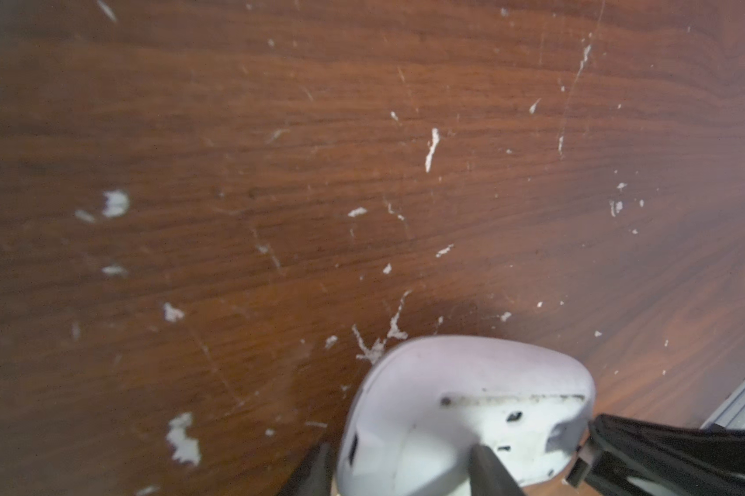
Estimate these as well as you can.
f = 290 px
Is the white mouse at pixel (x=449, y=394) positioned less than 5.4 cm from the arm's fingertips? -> Yes.
